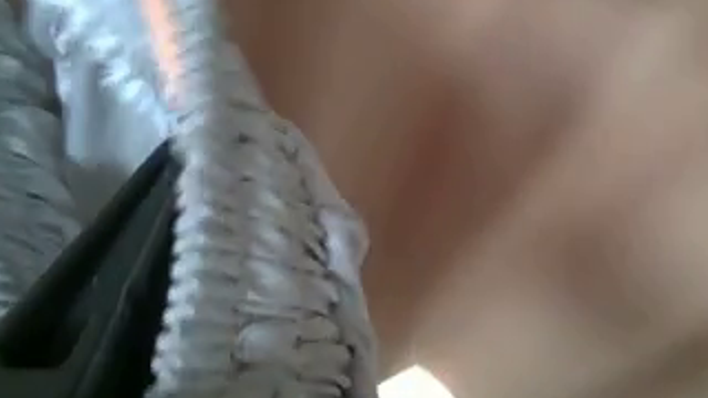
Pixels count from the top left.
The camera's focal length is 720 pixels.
point [611, 32] observed depth:
397 mm
front-most of point [328, 71], point [667, 71]:
point [667, 71]
sensor-to-point [684, 25] distance:
379 mm
depth to point [355, 69]:
478 mm
point [290, 12] z-depth:
448 mm
point [290, 12] to point [355, 69] straight line:
58 mm
estimated 3D distance, point [611, 32] to point [328, 71]:
188 mm
